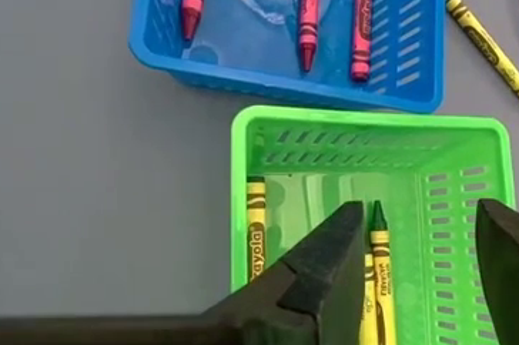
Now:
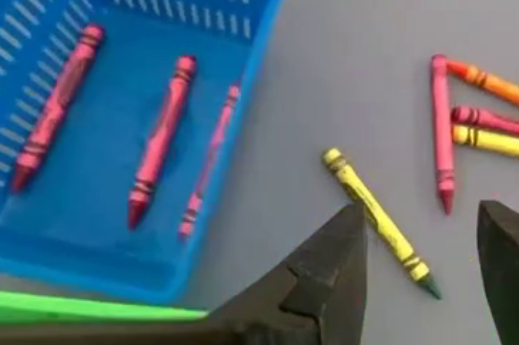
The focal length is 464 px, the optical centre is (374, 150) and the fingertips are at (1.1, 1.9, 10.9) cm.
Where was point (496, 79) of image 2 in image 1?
out of view
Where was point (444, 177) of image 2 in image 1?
out of view
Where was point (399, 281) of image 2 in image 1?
[515, 107]
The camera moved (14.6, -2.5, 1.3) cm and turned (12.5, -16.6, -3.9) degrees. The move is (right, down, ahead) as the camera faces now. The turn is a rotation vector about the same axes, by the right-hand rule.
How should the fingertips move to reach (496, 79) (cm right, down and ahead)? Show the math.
In image 1: out of view, so can't triangulate
Estimated depth ≈ 26.5 cm
Right of the camera = (x - centre x) · depth / focal length = (496 - 374) · 26.5 / 464 = 7.0 cm
Down from the camera = (y - centre y) · depth / focal length = (79 - 150) · 26.5 / 464 = -4.1 cm
Offset = (right, down, depth) - fingertips = (7.0, -4.1, 26.5) - (1.1, 1.9, 10.9) = (5.9, -6.0, 15.6) cm
Is that point where the fingertips would close? no
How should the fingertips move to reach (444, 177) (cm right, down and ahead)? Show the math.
In image 1: out of view, so can't triangulate
Estimated depth ≈ 24.0 cm
Right of the camera = (x - centre x) · depth / focal length = (444 - 374) · 24.0 / 464 = 3.6 cm
Down from the camera = (y - centre y) · depth / focal length = (177 - 150) · 24.0 / 464 = 1.4 cm
Offset = (right, down, depth) - fingertips = (3.6, 1.4, 24.0) - (1.1, 1.9, 10.9) = (2.5, -0.5, 13.1) cm
Is that point where the fingertips would close? no
